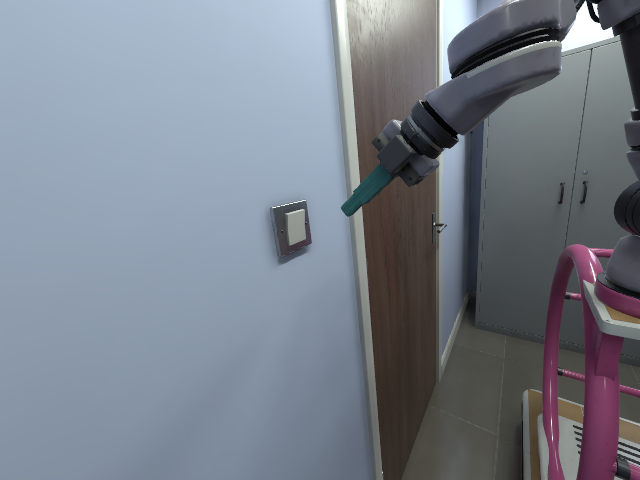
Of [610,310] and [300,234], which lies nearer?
[300,234]

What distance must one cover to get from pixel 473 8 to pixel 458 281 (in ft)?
6.340

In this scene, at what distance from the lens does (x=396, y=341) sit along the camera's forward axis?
0.927 meters

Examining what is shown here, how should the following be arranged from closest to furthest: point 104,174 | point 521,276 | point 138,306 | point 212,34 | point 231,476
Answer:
1. point 104,174
2. point 138,306
3. point 212,34
4. point 231,476
5. point 521,276

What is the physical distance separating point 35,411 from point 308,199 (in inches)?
16.31

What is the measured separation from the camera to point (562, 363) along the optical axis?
5.158 feet

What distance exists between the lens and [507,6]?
212mm

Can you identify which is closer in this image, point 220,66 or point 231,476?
point 220,66

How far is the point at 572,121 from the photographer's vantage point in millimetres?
1370

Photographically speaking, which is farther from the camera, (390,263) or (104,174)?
(390,263)

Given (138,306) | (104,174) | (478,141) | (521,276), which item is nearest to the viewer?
(104,174)

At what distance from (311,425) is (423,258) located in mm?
841

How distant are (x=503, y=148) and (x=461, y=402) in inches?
60.94

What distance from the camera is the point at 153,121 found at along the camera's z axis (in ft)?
0.888

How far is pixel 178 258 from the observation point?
30.0cm

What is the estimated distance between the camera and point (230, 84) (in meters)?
0.339

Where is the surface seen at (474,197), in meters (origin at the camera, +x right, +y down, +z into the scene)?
(1.329, -0.366, 2.144)

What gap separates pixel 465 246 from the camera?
2121 mm

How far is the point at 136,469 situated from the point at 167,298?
0.625 feet

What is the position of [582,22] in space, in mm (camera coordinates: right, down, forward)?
(1629, -1350, 1546)

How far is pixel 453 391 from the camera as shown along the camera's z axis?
1.475 meters

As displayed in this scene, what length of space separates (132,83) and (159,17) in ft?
0.275

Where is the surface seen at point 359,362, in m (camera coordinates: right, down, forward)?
(0.110, 0.342, 0.695)
